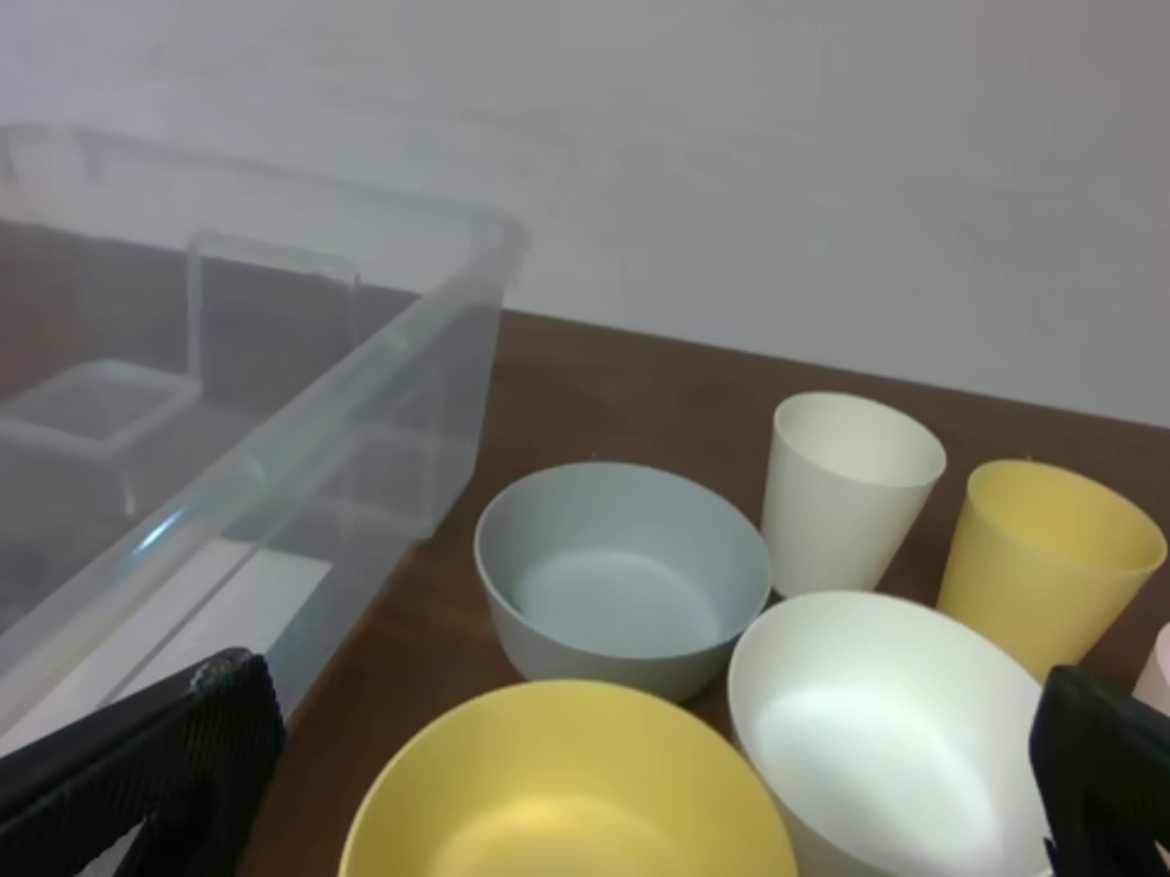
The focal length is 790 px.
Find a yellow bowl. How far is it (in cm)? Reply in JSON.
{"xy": [566, 780], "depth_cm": 26.2}
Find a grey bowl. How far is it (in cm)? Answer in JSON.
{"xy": [620, 556], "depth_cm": 38.0}
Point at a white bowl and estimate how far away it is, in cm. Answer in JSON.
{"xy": [886, 702], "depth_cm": 31.8}
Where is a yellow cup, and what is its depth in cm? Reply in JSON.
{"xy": [1054, 588], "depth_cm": 29.6}
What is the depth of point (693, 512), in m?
0.365
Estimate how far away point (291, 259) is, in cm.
40.0
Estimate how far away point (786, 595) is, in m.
0.373
